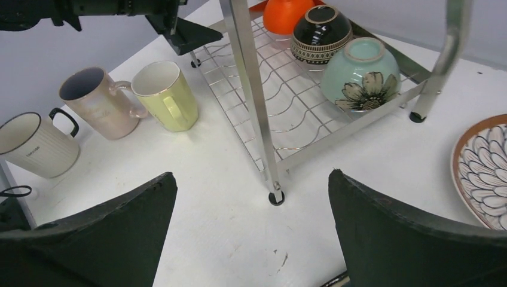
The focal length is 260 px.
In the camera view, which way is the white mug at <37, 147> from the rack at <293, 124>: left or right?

left

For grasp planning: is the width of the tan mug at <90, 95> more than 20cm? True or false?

false

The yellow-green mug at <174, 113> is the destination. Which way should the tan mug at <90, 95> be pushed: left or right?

right

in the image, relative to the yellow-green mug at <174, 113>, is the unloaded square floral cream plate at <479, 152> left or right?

right

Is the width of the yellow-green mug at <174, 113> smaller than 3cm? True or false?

false

